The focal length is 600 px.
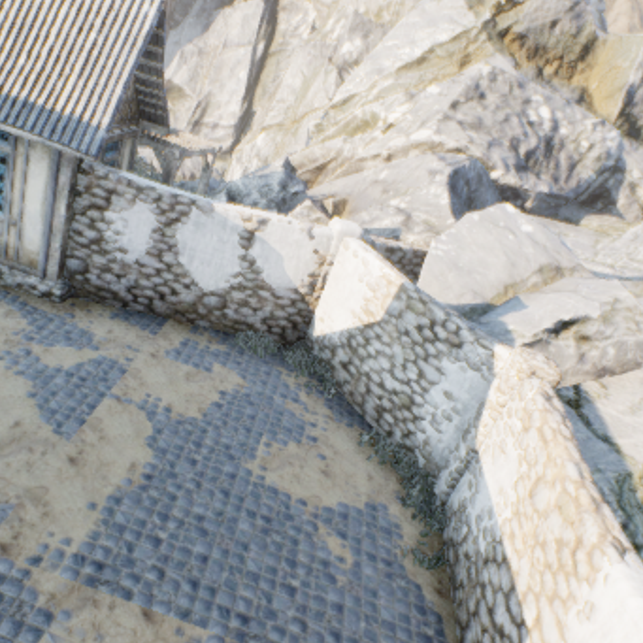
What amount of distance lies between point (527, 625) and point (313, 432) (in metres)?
5.73

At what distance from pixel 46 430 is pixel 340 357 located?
6.94m

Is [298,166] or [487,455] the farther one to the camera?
[298,166]

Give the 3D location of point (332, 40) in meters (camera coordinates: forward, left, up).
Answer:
(36.65, -0.33, 15.65)

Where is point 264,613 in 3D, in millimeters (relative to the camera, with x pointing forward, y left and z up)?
(7527, 750, -3858)

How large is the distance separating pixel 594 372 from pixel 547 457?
14.2 feet

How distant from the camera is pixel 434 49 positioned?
31395 millimetres

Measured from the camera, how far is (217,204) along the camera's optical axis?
13521 millimetres

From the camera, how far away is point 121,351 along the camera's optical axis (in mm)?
12190

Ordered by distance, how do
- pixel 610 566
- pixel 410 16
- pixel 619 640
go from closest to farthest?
pixel 619 640 < pixel 610 566 < pixel 410 16

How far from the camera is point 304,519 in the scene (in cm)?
951

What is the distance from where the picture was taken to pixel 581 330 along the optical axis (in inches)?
467

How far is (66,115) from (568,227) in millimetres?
18081

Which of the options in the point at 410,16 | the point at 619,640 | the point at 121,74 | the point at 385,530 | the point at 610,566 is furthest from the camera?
the point at 410,16

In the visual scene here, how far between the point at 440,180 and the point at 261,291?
25.2 ft

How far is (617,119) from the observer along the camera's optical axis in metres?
29.4

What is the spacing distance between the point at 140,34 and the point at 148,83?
7.69ft

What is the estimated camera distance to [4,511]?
7405mm

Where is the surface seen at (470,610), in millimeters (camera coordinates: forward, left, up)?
(8409, -2059, -4076)

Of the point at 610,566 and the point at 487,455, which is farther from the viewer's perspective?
the point at 487,455

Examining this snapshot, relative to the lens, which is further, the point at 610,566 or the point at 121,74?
the point at 121,74

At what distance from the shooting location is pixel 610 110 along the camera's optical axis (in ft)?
97.5

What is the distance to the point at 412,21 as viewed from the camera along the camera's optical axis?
108ft
